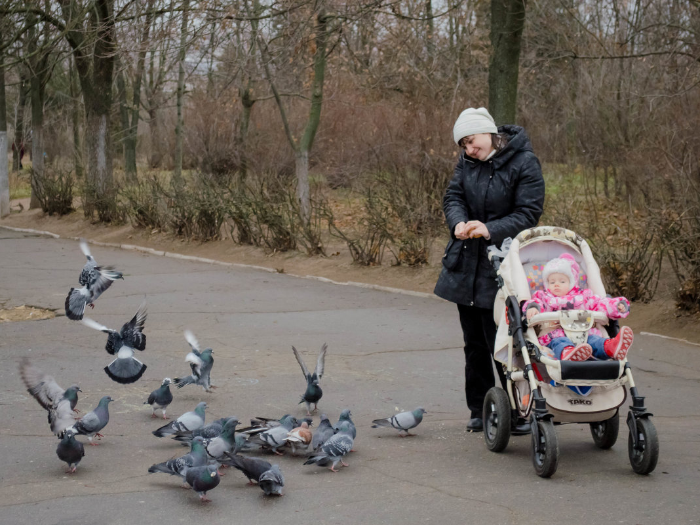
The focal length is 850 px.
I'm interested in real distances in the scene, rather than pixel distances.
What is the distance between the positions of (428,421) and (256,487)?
1742 mm

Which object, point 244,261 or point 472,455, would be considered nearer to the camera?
point 472,455

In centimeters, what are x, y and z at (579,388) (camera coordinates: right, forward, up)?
(128, 476, -70)

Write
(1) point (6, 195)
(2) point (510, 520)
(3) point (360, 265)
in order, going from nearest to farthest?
(2) point (510, 520), (3) point (360, 265), (1) point (6, 195)

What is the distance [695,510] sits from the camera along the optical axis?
4.30m

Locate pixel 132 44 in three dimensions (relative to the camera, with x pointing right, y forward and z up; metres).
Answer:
(-3.65, 14.28, 3.65)

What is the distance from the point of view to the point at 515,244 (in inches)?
202

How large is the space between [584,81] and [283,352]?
15.5m

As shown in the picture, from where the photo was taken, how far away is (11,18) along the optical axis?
724 inches

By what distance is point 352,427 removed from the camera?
5.20 metres

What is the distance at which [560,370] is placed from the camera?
466 centimetres

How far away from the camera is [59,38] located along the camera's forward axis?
1742 centimetres

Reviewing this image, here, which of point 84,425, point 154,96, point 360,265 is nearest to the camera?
point 84,425

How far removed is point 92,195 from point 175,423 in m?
16.6

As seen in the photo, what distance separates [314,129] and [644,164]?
670 cm

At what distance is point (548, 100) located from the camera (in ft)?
88.1

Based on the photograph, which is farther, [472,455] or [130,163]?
[130,163]

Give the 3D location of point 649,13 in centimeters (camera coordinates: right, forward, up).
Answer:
(676, 1934, 563)

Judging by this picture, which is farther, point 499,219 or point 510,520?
point 499,219

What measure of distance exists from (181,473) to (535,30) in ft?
72.1

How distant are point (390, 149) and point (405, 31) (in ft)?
8.11

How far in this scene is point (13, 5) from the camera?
709 inches

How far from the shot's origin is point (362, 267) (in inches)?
549
